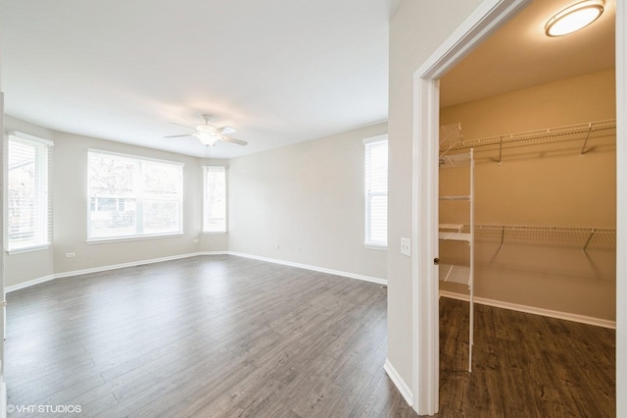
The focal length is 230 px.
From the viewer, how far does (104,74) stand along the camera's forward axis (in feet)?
8.36

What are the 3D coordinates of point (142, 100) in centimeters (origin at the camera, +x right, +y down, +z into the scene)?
(-236, -149, 314)

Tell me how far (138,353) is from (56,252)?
389cm

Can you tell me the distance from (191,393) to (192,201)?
18.0 ft

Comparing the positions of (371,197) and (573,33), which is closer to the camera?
(573,33)

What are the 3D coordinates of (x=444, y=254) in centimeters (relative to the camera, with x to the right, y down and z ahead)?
(197, 69, 343)

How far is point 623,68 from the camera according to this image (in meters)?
0.63

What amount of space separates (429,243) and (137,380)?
2.42 meters

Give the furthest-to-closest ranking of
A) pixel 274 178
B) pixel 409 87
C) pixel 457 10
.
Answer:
pixel 274 178
pixel 409 87
pixel 457 10

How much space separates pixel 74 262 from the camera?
4.47 metres

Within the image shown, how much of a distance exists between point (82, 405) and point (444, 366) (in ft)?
8.88

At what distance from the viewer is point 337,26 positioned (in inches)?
75.9

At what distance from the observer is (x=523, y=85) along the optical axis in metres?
2.80

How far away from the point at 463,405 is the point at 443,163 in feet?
6.28

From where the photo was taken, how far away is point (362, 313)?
2881 mm

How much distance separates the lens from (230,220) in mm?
6566

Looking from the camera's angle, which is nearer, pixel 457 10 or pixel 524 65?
pixel 457 10

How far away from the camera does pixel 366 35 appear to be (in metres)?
2.04

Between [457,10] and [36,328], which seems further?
[36,328]

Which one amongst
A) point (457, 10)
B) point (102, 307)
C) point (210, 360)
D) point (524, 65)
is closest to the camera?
point (457, 10)

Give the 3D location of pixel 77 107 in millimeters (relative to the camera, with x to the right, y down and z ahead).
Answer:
(-3445, -1482, 3324)

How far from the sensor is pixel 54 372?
1.86 meters

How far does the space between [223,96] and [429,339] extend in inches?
136
